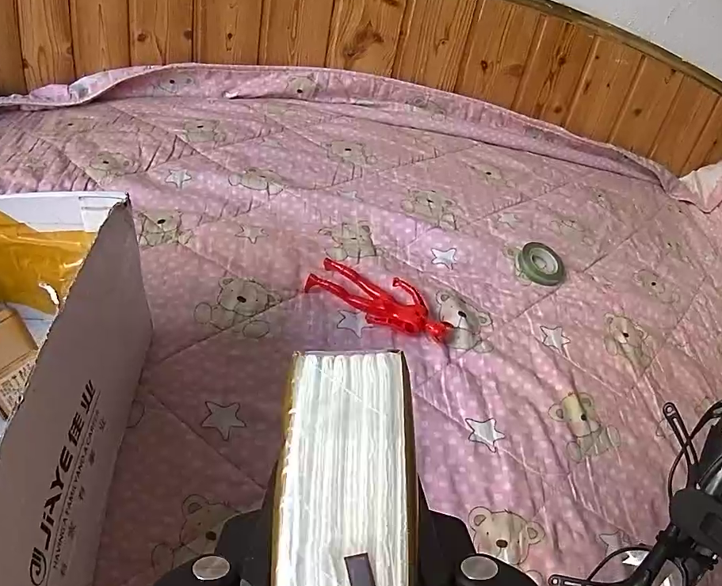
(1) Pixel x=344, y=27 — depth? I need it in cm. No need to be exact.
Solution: About 58 cm from the camera.
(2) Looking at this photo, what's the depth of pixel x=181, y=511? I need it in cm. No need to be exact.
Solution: Looks like 25 cm.
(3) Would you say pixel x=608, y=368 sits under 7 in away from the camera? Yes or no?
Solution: No.
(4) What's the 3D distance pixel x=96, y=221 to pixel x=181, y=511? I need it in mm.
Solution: That's roughly 182 mm.
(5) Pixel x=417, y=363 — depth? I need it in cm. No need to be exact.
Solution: Close to 36 cm.
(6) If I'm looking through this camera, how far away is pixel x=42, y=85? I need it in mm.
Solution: It's about 571 mm away.
